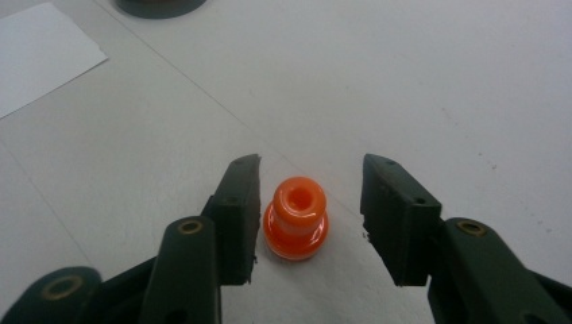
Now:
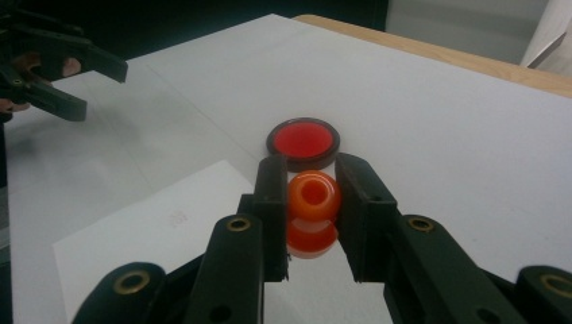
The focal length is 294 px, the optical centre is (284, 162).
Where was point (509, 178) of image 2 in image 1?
[400, 25]
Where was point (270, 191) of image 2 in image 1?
on the gripper
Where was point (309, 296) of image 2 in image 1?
[141, 157]
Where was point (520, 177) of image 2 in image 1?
[411, 24]
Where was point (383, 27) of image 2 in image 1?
out of view
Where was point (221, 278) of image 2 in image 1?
on the gripper
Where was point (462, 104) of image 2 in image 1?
out of view
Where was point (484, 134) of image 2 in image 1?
out of view
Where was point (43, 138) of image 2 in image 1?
out of view
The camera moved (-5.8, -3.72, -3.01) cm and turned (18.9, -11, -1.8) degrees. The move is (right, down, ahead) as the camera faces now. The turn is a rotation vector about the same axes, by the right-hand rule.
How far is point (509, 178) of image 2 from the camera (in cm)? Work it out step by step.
Same point in image 1: (400, 25)
Lens distortion: small
Corrected for the turn = (400, 25) rotated by (-18.9, 11, 1.8) degrees = (460, 128)
Parallax in y = 128 − 178 = -50 px
Pixels from centre = 128 − 162 = -34 px
Depth = (focal length × move down − pixels from centre × move ahead) / parallax = (294 × (-3.72) − (-34) × (-3.01)) / (-50) = (-1093.68 − 102.34) / (-50) = -1196.02 / (-50) = 23.9 cm
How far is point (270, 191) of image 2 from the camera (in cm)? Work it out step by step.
Same point in image 1: it moves with the camera, so can't triangulate
Estimated depth ≈ 8.2 cm
